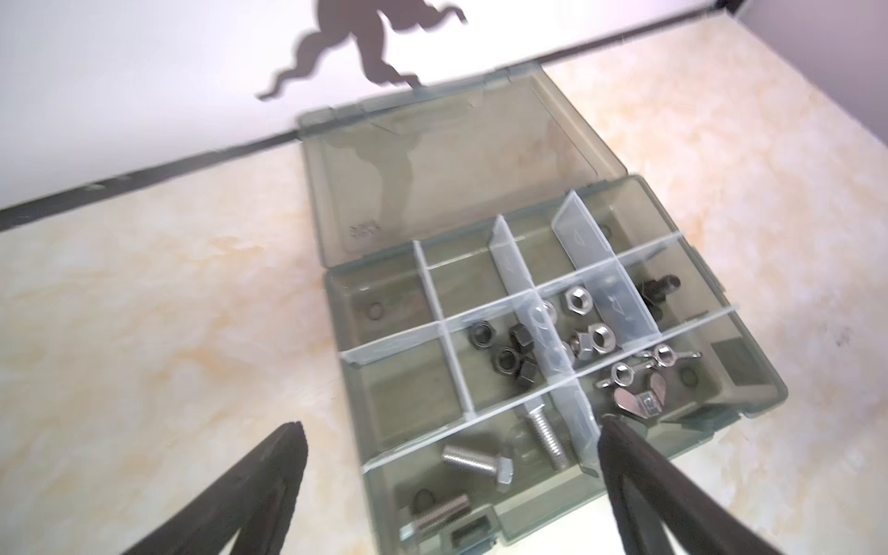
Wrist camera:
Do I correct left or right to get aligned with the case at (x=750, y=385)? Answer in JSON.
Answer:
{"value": "right"}
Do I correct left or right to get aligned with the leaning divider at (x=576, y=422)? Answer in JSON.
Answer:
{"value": "right"}
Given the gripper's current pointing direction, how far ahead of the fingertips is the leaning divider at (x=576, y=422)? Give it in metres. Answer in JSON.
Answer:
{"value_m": 0.089}
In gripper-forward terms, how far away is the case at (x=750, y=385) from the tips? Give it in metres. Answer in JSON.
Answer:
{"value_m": 0.113}
